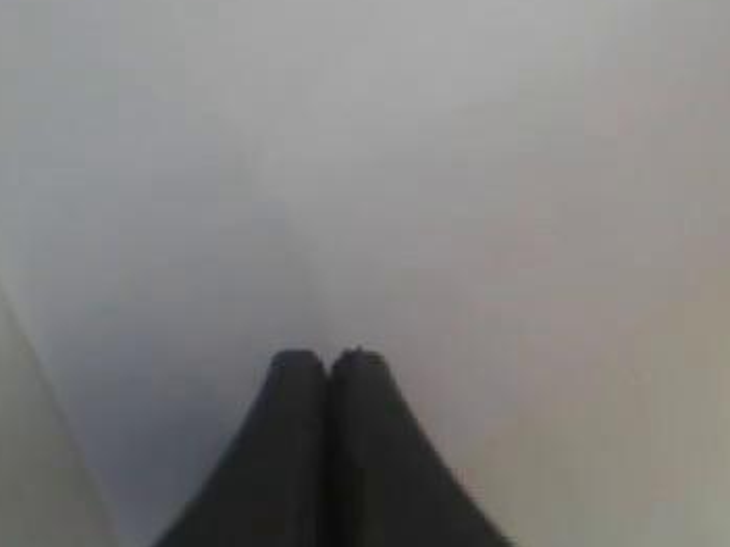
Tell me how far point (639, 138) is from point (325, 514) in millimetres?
97

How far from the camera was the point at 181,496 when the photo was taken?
122 mm

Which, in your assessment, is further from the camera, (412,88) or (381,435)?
(412,88)

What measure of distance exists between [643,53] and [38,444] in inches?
4.48

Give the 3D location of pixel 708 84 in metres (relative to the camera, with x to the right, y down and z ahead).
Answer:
(0.059, -0.033, 0.177)

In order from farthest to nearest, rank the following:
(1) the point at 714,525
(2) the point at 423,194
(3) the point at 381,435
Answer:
(1) the point at 714,525 → (2) the point at 423,194 → (3) the point at 381,435

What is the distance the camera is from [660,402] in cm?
16.4

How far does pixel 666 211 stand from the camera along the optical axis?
0.17m

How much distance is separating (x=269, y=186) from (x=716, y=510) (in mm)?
89

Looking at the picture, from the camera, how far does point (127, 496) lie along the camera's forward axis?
118 mm

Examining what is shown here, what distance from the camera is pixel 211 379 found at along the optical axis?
125 mm

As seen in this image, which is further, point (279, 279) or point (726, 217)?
point (726, 217)

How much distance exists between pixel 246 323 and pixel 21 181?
0.03m

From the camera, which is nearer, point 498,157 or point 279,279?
point 279,279

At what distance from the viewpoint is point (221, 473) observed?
9.0 centimetres

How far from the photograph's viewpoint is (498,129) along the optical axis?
0.15 m

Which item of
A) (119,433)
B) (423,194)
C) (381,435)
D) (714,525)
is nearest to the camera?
(381,435)

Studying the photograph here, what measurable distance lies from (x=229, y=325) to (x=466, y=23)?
0.194ft

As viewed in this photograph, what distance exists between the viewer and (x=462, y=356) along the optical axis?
145mm

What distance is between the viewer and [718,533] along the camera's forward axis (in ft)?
0.55

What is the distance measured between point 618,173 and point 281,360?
7.5cm

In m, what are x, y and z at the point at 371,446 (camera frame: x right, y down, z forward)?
(0.000, 0.015, 0.095)

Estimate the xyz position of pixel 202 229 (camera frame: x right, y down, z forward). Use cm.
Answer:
(-2.0, -0.5, 12.6)
